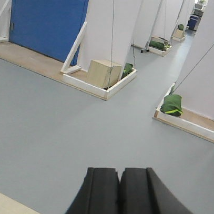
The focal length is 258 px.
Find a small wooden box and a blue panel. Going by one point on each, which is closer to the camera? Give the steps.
Small wooden box: at (104, 72), depth: about 260.7 cm
Blue panel: at (49, 23), depth: about 310.0 cm
Comparison: 260.7 < 310.0
Closer to the camera: small wooden box
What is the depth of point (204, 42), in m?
2.606
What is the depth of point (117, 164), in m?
1.742
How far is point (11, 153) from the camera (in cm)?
156.5
